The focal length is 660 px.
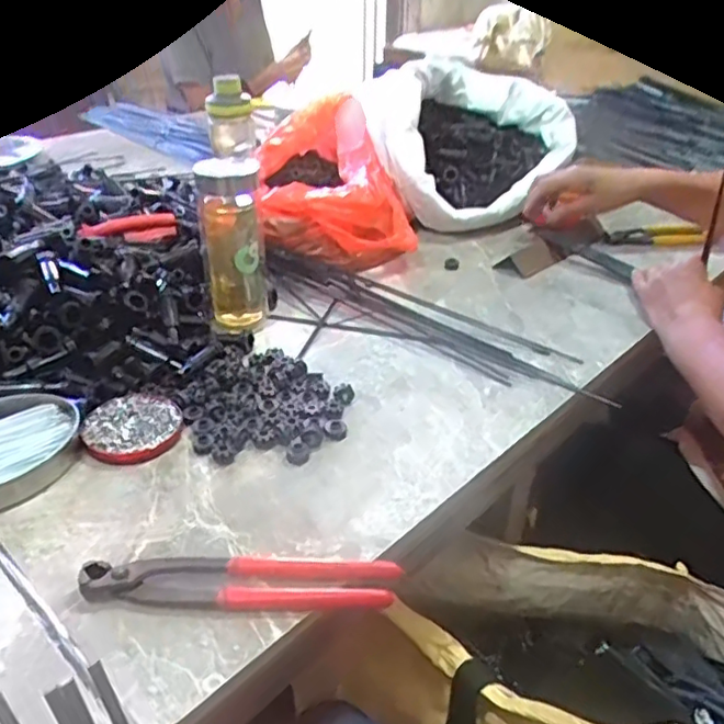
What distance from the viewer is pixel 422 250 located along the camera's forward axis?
892mm

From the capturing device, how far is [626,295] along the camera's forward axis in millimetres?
777

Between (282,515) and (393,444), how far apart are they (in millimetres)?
119

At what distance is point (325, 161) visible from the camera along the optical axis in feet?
3.39

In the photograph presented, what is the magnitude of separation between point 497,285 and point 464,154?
0.31 m

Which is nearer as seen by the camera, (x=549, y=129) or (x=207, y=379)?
(x=207, y=379)

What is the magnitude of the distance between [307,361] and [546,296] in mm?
307

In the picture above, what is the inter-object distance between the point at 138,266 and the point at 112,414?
0.19 meters

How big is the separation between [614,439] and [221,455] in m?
0.45

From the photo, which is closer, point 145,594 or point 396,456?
point 145,594

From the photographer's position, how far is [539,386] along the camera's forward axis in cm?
63.8

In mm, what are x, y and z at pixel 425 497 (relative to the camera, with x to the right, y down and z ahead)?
(49, 104, 512)

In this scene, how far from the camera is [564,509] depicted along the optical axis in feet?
2.83

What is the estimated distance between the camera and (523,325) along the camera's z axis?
2.387 feet

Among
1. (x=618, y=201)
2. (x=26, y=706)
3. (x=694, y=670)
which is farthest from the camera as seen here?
(x=618, y=201)

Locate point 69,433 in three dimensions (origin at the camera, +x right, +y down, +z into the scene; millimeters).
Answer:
(-238, 58, 540)

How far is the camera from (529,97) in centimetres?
106.2

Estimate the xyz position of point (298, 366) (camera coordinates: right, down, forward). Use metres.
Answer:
(-0.061, 0.005, 0.639)

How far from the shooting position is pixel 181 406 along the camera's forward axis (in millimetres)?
589

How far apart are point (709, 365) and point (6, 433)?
0.62 metres

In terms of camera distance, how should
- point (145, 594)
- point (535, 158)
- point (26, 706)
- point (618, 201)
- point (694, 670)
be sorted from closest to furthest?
point (26, 706), point (145, 594), point (694, 670), point (618, 201), point (535, 158)

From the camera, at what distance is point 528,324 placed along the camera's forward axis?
0.73 m

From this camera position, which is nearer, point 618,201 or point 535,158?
point 618,201
